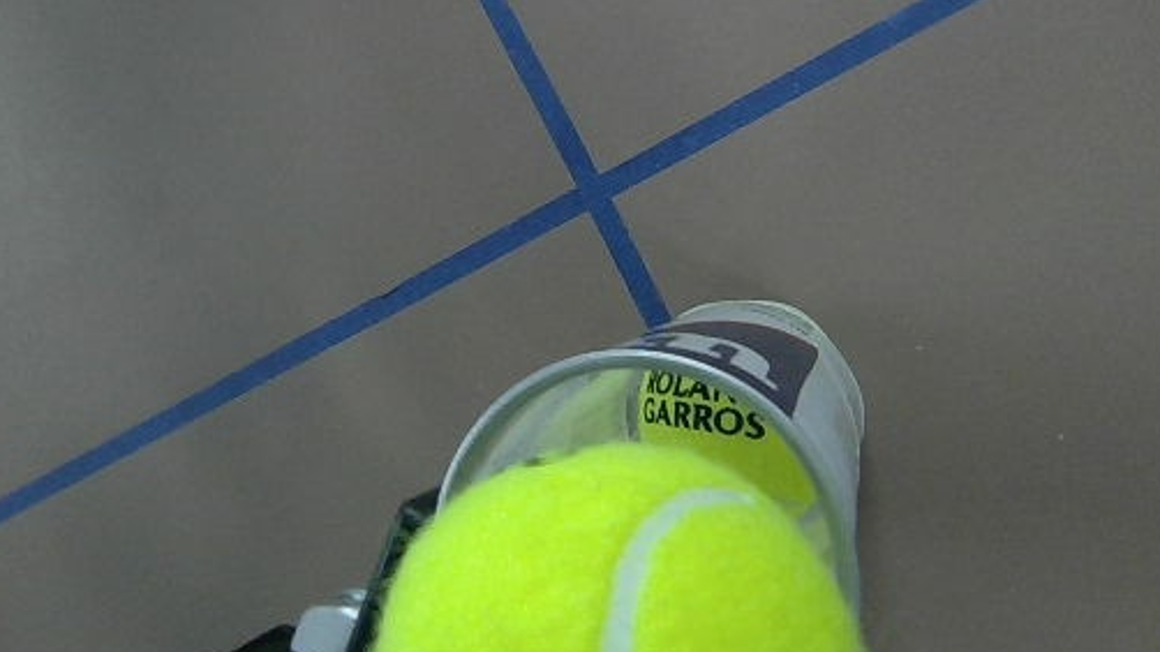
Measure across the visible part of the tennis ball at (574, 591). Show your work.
True size: about 5.9 cm
Opposite edges: (389, 591), (837, 591)
Size in pixels = 837 - 389 = 448 px
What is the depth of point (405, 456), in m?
0.43
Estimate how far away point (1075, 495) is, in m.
0.35
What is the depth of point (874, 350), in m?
0.38
